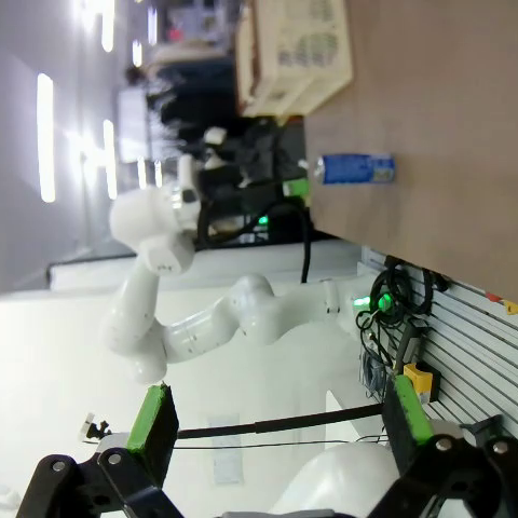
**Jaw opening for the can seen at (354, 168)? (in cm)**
4.8 cm

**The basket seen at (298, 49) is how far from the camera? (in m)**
0.694 m

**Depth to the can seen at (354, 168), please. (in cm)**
60.7 cm

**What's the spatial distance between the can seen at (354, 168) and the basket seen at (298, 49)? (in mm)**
298 mm

